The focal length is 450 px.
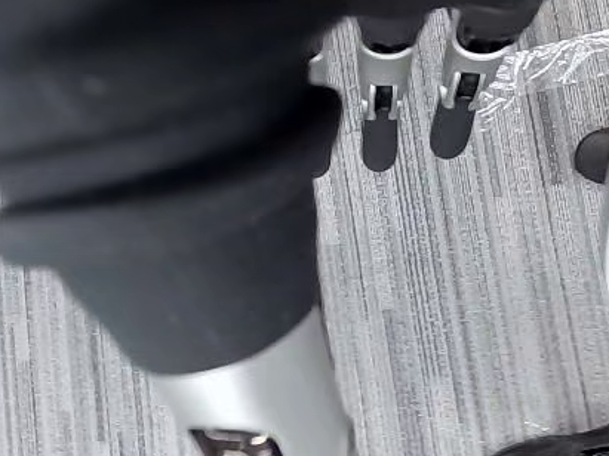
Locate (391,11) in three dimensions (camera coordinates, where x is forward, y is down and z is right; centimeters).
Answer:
(6.5, -3.1, 1.2)

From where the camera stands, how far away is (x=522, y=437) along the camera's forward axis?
507mm

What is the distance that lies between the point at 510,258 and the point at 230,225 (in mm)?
552

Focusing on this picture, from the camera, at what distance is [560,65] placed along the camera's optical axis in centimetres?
53.5

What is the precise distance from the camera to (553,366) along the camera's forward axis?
50.3 centimetres

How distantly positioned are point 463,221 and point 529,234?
8.0 centimetres

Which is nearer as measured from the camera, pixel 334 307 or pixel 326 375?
pixel 326 375

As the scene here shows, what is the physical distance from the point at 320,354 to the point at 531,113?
577 millimetres

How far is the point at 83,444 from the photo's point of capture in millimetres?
722

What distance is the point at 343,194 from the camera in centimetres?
61.5

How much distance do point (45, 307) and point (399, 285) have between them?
0.601m

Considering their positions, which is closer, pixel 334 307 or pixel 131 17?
pixel 131 17

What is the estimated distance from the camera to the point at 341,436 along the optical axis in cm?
6.3

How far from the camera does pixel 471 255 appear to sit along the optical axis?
547 millimetres

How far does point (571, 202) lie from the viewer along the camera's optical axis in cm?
51.6

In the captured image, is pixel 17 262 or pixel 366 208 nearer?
pixel 17 262

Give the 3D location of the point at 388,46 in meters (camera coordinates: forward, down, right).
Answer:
(0.129, -0.051, 0.024)

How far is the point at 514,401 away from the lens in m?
0.513

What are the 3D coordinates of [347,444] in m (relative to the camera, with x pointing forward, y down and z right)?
(0.064, 0.032, 0.006)

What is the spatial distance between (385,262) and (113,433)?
1.656 feet

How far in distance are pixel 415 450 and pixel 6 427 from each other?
0.696 meters

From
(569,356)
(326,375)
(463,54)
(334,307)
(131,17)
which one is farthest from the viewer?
(334,307)

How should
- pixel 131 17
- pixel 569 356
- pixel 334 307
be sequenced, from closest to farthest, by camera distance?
pixel 131 17 < pixel 569 356 < pixel 334 307
